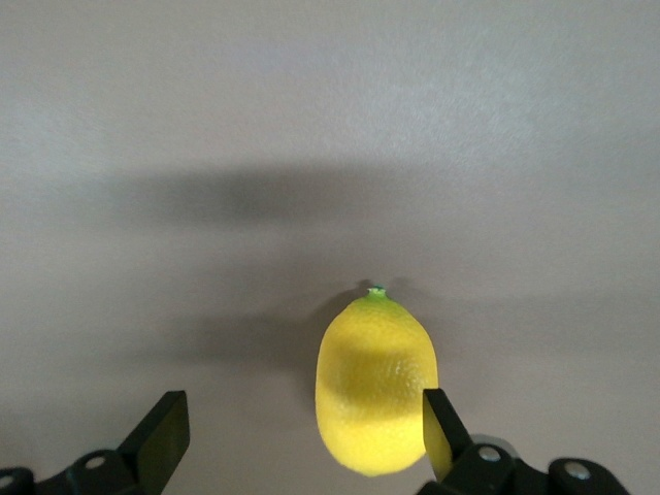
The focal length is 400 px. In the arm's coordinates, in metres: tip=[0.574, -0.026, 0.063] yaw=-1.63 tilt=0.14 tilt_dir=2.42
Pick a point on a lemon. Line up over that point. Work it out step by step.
Lemon: at (376, 365)
Where the gripper would land: (314, 359)
Gap right in the image ≈ 0.029 m
Gap up in the image ≈ 0.005 m
Image right, in the arm's axes = (cos(yaw), sin(yaw)) = (cos(-1.63), sin(-1.63)) = (-0.059, -0.998)
Image up, in the arm's axes = (-sin(yaw), cos(yaw)) = (0.998, -0.059)
Move = gap right · image right + gap up · image up = 0.029 · (-0.059, -0.998) + 0.005 · (0.998, -0.059) = (0.003, -0.029) m
New position = tip + move = (0.574, -0.026) + (0.003, -0.029) = (0.577, -0.055) m
Distance to move = √(0.003² + (-0.029)²) = 0.029 m
Lined up to begin with (within 0.02 m)? 0.029 ≥ 0.02, so no
